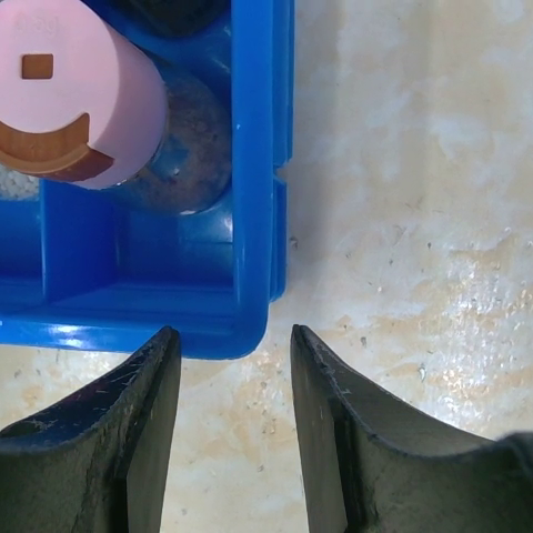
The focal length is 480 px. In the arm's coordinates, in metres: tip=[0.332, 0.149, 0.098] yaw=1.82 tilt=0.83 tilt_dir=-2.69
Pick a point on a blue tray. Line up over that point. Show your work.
Blue tray: at (63, 271)
Going straight down, the gripper lands at: (236, 335)
Offset right in the picture ≈ -0.079 m
Offset up in the picture ≈ 0.016 m
Picture right, in the arm's axes = (cos(yaw), sin(yaw)) = (cos(1.82), sin(1.82)) = (-0.247, 0.969)
Picture up, in the arm's axes = (-sin(yaw), cos(yaw)) = (-0.969, -0.247)
Move = offset right · picture right + offset up · picture up = -0.079 · (-0.247, 0.969) + 0.016 · (-0.969, -0.247) = (0.004, -0.081) m
New position = tip + move = (0.332, 0.149) + (0.004, -0.081) = (0.336, 0.068) m
Distance to move = √(0.004² + (-0.081)²) = 0.081 m
Lined up before the move (within 0.02 m)? 0.081 ≥ 0.02, so no
